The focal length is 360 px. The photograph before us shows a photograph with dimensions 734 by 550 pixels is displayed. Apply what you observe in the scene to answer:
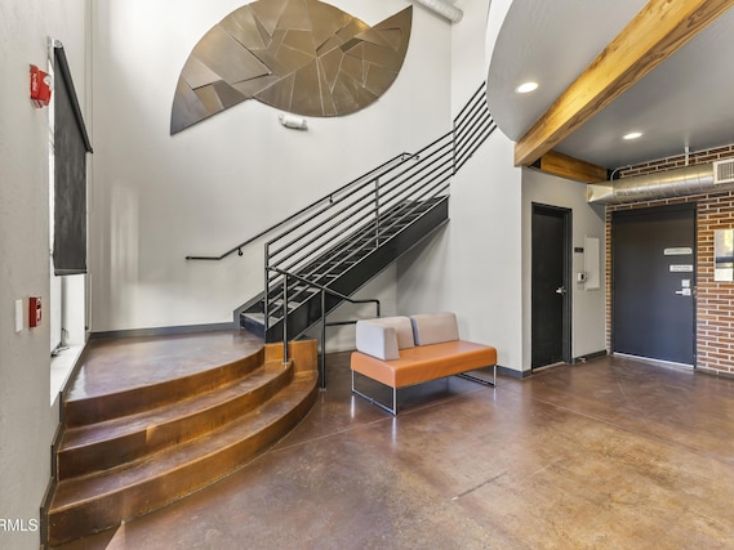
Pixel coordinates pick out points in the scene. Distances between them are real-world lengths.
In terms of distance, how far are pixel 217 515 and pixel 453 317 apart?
3.34 metres

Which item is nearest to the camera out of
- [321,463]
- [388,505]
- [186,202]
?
[388,505]

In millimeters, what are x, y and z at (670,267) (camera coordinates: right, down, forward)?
(4311, -110, 5248)

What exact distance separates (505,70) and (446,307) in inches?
136

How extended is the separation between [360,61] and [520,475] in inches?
240

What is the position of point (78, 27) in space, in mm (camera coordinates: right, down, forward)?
(-2855, -2443, 3492)

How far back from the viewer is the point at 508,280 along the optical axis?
4683mm

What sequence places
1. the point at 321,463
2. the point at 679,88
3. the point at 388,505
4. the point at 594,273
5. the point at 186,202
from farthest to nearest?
the point at 594,273, the point at 186,202, the point at 679,88, the point at 321,463, the point at 388,505

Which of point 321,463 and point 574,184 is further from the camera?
point 574,184

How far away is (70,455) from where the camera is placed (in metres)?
2.00

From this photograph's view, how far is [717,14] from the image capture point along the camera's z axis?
191 cm

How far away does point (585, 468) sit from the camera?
2.58m

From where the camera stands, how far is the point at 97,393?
2384mm

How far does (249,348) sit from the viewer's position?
372 cm

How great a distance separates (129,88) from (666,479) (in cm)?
631

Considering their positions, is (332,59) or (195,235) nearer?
(195,235)

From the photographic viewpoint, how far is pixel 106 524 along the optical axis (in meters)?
1.90

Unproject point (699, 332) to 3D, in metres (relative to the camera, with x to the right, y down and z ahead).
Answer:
(4.47, 0.78, 4.96)

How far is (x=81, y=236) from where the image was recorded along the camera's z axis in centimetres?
325

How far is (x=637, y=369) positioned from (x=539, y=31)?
15.5ft

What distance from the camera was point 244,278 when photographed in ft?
16.4

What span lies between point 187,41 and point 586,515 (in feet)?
20.2

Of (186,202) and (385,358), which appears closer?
(385,358)
